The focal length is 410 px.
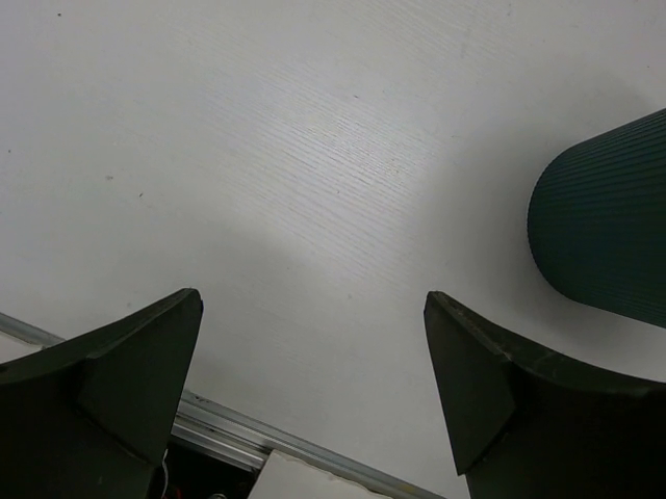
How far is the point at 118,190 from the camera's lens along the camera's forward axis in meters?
0.330

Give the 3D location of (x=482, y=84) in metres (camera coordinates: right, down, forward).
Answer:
(0.146, -0.156, 0.375)

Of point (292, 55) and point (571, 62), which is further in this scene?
point (571, 62)

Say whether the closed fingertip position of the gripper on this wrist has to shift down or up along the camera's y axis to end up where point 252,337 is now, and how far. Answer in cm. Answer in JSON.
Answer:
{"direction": "down", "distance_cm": 5.6}

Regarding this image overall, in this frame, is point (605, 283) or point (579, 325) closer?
point (605, 283)

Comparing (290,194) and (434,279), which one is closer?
(290,194)

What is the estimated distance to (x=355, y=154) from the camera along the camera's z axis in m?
0.359

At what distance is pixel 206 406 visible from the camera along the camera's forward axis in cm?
34.9

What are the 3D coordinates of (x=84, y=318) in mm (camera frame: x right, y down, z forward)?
(-196, 53, 330)

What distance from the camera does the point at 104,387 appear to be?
0.087 meters

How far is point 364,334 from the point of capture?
0.368m

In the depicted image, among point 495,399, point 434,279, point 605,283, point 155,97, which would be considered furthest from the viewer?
point 434,279

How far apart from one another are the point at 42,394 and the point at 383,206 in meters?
0.321

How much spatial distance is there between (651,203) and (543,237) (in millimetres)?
116

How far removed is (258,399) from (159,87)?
0.275 metres

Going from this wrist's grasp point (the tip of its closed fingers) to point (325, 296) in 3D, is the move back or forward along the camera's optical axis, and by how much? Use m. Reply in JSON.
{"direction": "forward", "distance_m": 0.211}

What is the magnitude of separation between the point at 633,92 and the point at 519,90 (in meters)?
0.124

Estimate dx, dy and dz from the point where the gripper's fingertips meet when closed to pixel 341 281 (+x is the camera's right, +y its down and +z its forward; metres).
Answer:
(0.020, 0.008, 0.213)

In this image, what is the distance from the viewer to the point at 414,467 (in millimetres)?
382

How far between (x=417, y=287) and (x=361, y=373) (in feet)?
0.307

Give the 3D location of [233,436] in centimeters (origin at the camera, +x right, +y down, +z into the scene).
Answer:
(-8.0, 15.9, 35.4)

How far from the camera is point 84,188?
0.326 m

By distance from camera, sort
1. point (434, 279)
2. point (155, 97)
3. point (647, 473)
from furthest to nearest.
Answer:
point (434, 279)
point (155, 97)
point (647, 473)

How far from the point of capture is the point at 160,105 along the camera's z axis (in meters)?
0.332

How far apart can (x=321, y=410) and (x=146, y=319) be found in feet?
0.941

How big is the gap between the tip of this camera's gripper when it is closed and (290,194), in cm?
21.5

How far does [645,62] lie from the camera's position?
1.319 ft
